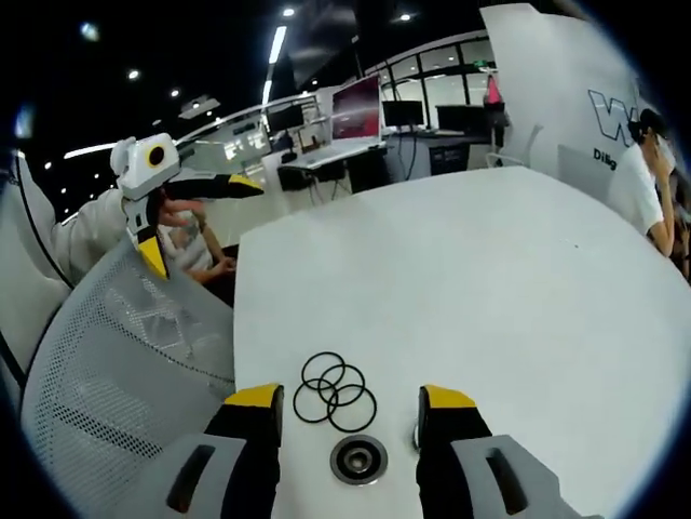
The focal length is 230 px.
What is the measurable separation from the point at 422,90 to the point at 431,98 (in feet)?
0.84

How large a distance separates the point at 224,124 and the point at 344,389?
579.1cm

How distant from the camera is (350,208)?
0.51 m

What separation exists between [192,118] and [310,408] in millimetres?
5724

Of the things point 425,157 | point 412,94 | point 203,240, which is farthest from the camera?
point 412,94

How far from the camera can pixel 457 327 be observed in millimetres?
217

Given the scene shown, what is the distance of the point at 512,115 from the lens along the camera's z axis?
1.35m

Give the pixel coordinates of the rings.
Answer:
[336, 391]

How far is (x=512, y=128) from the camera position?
144.2 cm

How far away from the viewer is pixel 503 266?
0.27 meters

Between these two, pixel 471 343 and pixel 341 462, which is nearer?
pixel 341 462

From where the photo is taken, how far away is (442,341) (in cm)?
20.8

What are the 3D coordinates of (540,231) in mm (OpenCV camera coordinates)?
(374, -86, 322)

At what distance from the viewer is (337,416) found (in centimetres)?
16.7

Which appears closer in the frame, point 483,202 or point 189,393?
point 189,393

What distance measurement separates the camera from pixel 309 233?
44.8cm

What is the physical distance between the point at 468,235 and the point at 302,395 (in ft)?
1.13

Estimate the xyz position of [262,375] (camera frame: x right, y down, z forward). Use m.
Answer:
(-0.089, 0.104, 0.211)
